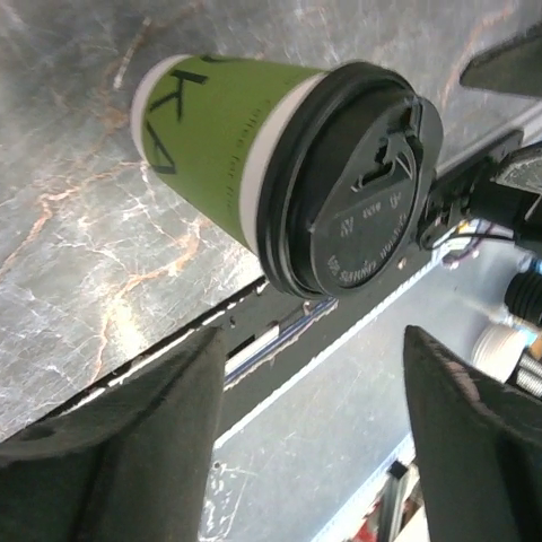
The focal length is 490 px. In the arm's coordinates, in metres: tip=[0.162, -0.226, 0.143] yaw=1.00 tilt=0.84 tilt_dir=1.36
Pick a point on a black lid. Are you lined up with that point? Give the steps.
Black lid: pixel (361, 138)
Spot straight below the gripper: (100, 195)
Error right in the image ≈ 0.037 m
Error up in the image ≈ 0.048 m
Image right, in the arm's axes = (cos(yaw), sin(yaw)) = (cos(1.00), sin(1.00)) = (0.540, 0.841)
Image up, in the arm's axes = (-sin(yaw), cos(yaw)) = (-0.841, 0.540)
Move = error right * image right + error up * image up = 0.037 * (0.540, 0.841) + 0.048 * (-0.841, 0.540) = (-0.020, 0.057) m
Goal = tip + move = (0.162, -0.226) + (-0.020, 0.057) = (0.142, -0.169) m
Distance to move = sqrt((-0.020)^2 + 0.057^2) = 0.060 m
Lined up (within 0.02 m)? 0.060 >= 0.02, so no
